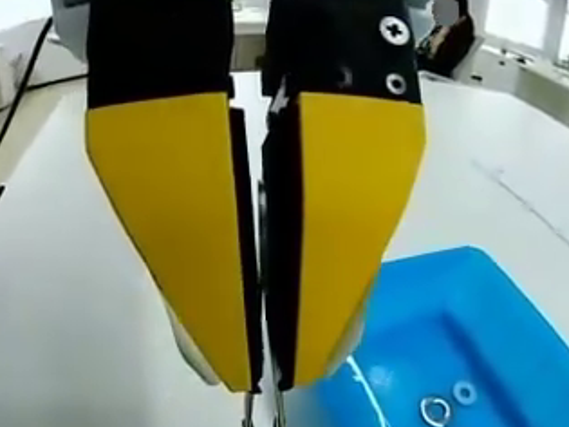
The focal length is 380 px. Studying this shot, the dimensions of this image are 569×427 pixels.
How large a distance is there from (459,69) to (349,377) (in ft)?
7.768

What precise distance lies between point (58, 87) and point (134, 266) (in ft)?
14.832

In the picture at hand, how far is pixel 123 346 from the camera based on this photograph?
199 millimetres

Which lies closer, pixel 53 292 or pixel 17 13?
pixel 53 292

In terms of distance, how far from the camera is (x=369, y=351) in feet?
0.677

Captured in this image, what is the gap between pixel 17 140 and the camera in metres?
2.469

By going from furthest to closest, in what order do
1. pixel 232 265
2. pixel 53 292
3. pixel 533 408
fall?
pixel 53 292
pixel 533 408
pixel 232 265

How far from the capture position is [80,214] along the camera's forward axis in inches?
12.23

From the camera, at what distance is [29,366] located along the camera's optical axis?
0.177 m

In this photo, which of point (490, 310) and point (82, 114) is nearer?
point (490, 310)

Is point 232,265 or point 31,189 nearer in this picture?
point 232,265

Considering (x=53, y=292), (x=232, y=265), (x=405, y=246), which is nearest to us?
(x=232, y=265)

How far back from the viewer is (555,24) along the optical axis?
3.932 m

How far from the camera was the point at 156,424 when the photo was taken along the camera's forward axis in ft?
0.527

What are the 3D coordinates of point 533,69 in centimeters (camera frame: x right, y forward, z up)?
(188.9, 233.7, 117.4)

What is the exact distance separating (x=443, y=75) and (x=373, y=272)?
7.801 ft

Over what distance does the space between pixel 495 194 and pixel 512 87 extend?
2.829 meters

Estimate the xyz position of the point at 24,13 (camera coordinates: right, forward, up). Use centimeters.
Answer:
(-282.3, 313.6, 239.0)

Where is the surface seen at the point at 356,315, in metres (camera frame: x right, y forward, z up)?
(0.013, 0.063, -0.017)

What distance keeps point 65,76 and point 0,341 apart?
457.5cm

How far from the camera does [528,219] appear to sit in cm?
35.9

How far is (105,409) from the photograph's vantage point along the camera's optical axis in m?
0.163

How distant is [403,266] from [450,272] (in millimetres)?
40
